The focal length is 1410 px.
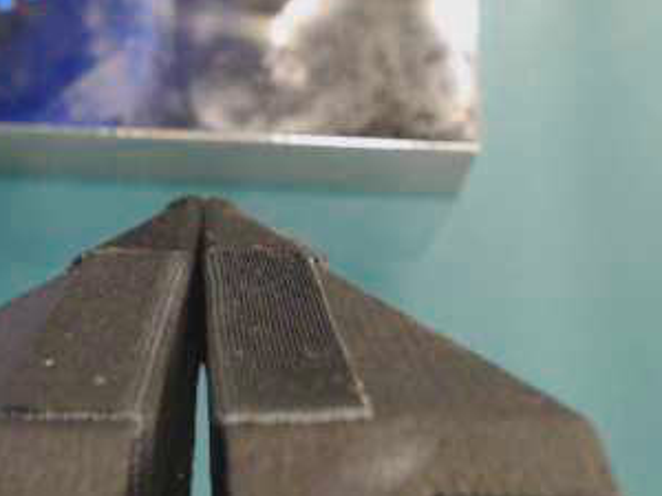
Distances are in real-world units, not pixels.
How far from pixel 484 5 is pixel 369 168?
0.057m

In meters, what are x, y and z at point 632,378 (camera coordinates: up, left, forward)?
(-0.027, -0.064, 0.304)

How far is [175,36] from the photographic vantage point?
30.1cm

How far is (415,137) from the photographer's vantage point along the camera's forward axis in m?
0.297

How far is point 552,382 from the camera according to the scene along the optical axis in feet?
0.992

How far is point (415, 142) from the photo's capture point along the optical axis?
297 millimetres

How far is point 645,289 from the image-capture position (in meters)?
0.312

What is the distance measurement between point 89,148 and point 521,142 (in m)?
0.098

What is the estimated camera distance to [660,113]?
327mm

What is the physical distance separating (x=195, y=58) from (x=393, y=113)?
4.4 cm

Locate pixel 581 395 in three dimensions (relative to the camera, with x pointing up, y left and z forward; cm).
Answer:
(-3.1, -5.3, 30.2)

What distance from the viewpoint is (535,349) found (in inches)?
11.99

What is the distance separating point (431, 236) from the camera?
1.023ft

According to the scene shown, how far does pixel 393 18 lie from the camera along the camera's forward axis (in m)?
0.306

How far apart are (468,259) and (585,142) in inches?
1.58

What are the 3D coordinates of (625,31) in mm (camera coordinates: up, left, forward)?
(51, -69, 334)

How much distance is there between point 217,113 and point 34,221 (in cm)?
4.8

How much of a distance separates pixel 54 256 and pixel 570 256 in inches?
4.44
